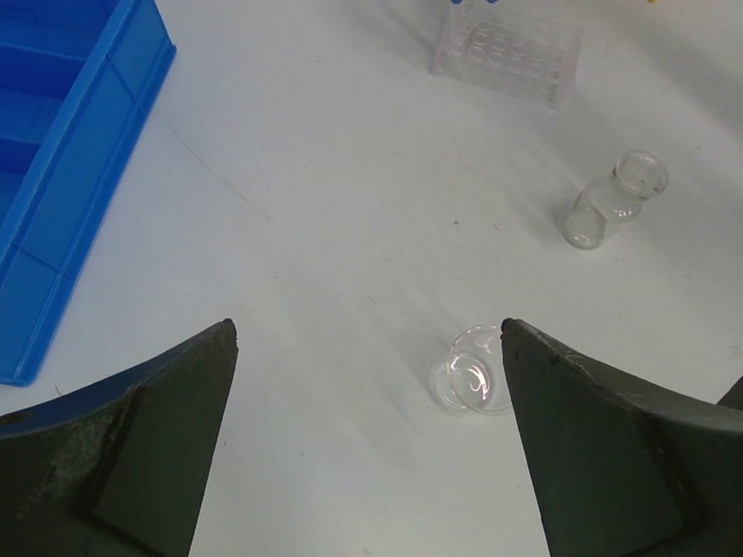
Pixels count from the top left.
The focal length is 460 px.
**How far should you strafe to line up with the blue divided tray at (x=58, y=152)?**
It's 216 mm to the left.

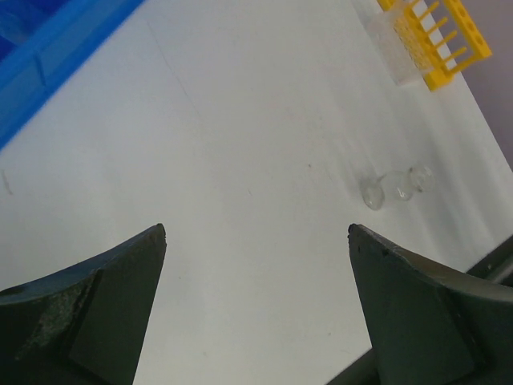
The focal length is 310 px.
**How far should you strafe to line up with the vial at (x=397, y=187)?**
It's 188 mm to the right.

